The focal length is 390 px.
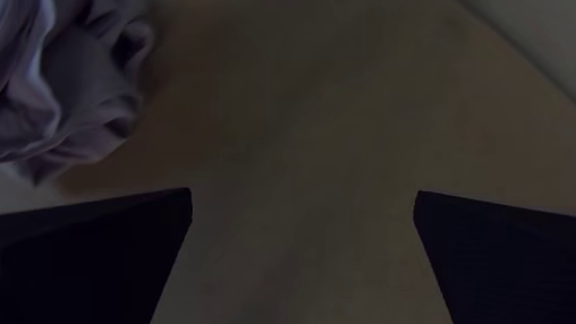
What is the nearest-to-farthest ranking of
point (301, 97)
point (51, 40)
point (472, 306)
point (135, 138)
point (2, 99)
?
point (472, 306), point (2, 99), point (51, 40), point (135, 138), point (301, 97)

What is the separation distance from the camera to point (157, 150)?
0.298 meters

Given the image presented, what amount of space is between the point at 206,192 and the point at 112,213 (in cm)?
22.9

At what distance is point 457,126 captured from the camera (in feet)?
1.160

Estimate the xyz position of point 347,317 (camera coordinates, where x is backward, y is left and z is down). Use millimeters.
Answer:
(-293, -46, 126)

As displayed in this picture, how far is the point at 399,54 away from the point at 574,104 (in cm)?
26.4

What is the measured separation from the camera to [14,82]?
0.205 m

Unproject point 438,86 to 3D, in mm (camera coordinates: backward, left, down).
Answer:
(-360, -148, -72)

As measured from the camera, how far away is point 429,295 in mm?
308

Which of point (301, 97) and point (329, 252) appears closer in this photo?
point (329, 252)

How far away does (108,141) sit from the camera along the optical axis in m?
0.278

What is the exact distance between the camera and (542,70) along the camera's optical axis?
16.27 inches

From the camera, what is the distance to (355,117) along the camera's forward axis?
0.335m

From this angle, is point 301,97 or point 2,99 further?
point 301,97

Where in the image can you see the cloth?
(39, 59)

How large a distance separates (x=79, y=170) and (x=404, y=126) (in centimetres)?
28.1

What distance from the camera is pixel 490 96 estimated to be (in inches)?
14.60

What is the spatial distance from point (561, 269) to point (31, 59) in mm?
270
